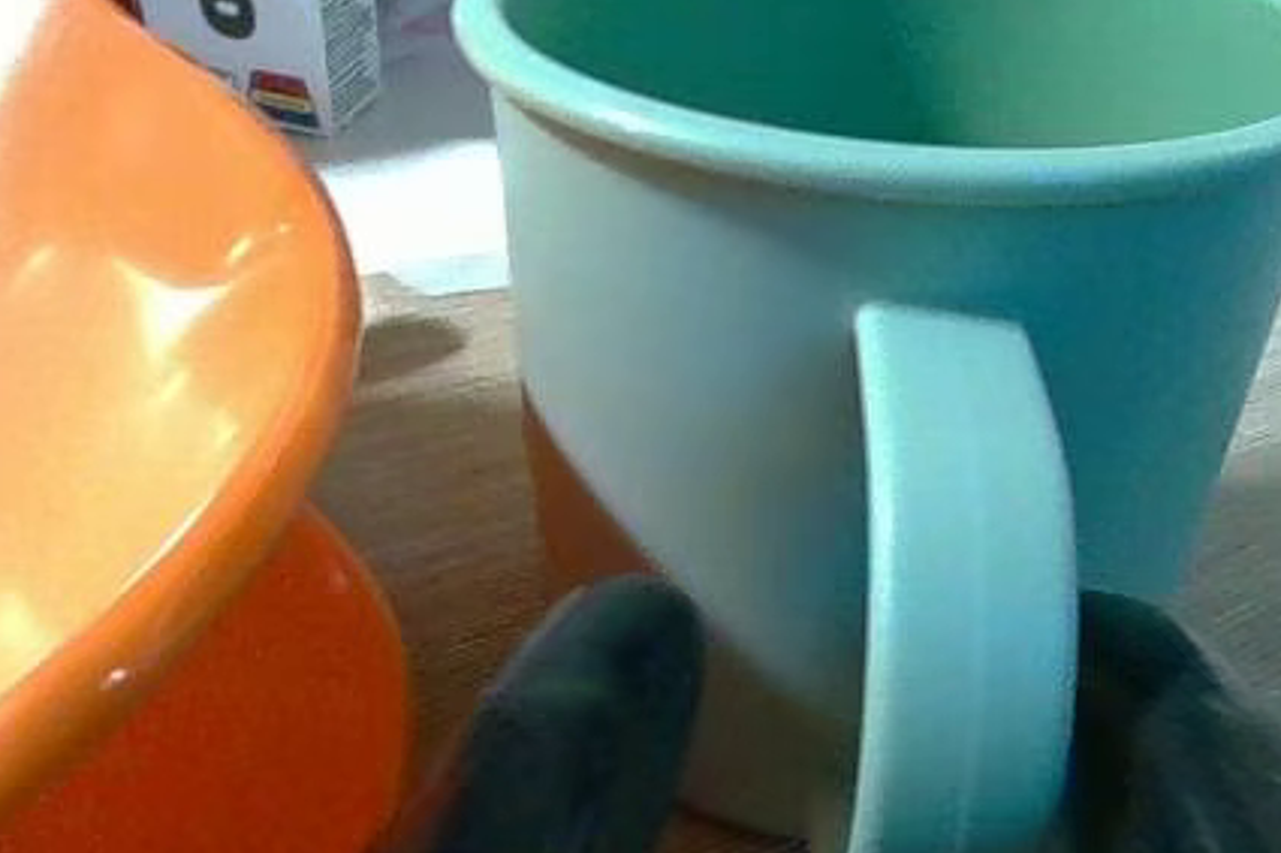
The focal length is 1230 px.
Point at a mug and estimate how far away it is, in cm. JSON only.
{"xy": [908, 206], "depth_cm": 8.5}
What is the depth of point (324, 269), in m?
0.115
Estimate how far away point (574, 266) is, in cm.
10.2
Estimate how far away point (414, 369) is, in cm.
20.8
